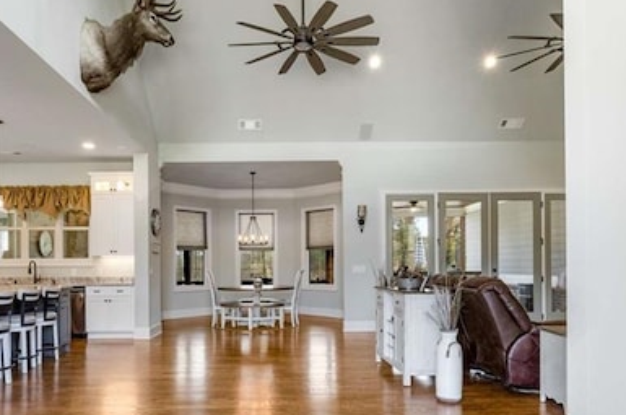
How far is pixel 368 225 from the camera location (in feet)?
26.7

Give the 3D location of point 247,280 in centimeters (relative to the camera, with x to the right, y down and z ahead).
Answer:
(-148, 166, 1076)

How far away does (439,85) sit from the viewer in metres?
7.57

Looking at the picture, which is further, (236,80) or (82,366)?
(236,80)

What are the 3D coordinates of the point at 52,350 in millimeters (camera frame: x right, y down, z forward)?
(-3148, 1727, 5541)

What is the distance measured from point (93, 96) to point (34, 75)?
842 millimetres

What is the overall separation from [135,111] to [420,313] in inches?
184

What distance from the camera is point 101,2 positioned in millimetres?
5383

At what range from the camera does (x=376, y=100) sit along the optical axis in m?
7.67

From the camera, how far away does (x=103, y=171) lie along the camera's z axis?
775cm

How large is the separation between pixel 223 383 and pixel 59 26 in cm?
357

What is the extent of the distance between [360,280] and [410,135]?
2455 mm

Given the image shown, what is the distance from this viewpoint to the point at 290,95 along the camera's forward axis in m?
7.43

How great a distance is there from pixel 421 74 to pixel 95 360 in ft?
19.1

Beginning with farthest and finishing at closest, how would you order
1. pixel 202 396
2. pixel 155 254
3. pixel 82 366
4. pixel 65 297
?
pixel 155 254 → pixel 65 297 → pixel 82 366 → pixel 202 396

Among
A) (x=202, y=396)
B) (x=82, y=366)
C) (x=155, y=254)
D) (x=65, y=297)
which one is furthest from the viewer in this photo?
(x=155, y=254)

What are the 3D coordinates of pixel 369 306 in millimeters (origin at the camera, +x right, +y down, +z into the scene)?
(908, 1645, 8000)

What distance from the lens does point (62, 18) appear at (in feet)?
14.9

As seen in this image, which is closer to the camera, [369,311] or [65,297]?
[65,297]

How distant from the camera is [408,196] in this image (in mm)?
8211

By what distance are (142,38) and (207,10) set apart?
124cm

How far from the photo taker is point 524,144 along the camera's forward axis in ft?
27.5
